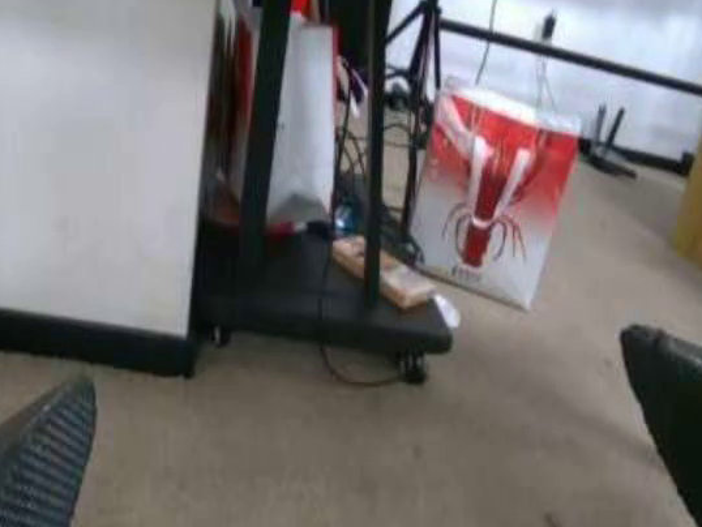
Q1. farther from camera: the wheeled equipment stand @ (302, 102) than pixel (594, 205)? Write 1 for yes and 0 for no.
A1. 0

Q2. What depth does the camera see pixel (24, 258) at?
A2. That's 0.799 meters.

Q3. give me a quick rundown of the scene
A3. A tilted, blurry view of a beige floor with a black wheeled stand next to a white panel. There are cables and a long tan box-like item on the stand's base, and a red and white lobster-print package to its right. Dark gripper fingers show at the lower left and right edges.

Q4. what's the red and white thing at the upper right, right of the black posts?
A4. A bag or box with a lobster or crayfish picture

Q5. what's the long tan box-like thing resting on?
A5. The black base of the wheeled stand

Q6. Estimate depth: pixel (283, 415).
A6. Around 0.876 meters.

